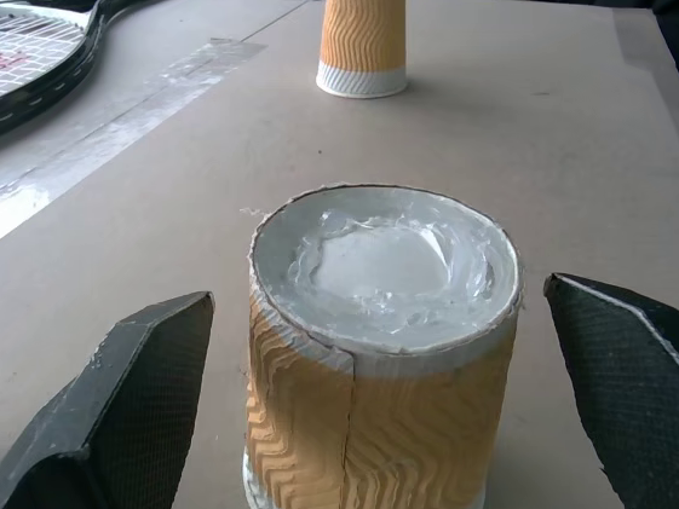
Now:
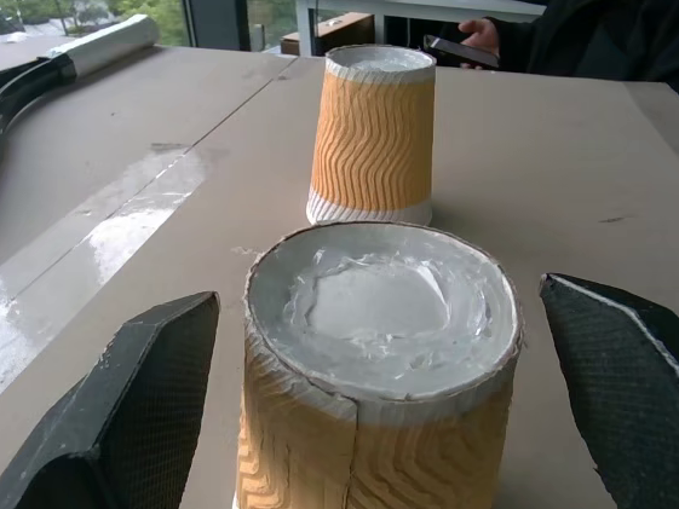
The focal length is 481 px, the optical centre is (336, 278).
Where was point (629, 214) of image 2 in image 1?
[558, 92]
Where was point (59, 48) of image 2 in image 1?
out of view
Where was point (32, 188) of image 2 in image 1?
[127, 63]
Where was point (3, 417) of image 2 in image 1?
[126, 163]
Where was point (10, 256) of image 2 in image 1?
[119, 97]
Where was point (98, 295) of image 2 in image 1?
[177, 117]
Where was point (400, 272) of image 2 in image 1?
moved
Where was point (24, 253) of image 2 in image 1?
[128, 96]
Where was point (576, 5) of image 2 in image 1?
out of view
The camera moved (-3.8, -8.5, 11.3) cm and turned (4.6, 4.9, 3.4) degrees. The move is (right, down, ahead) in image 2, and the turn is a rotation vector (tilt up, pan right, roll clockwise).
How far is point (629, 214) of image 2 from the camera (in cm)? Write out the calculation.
Same point in image 1: (558, 92)
Lens distortion: small
Without the rotation = (558, 92) rotated by (-4.6, -4.9, -3.4) degrees = (495, 130)
Shift in x = 495 − 629 = -134 px
Pixels from centre = 495 − 336 = 159 px
Depth = (focal length × move right − pixels from centre × move ahead) / shift = (481 × (-3.8) − 159 × 11.3) / (-134) = (-1827.8 − 1796.7) / (-134) = -3624.5 / (-134) = 27.0 cm
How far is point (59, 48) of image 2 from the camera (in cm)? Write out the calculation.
Same point in image 1: out of view, so can't triangulate
Estimated depth ≈ 42.6 cm
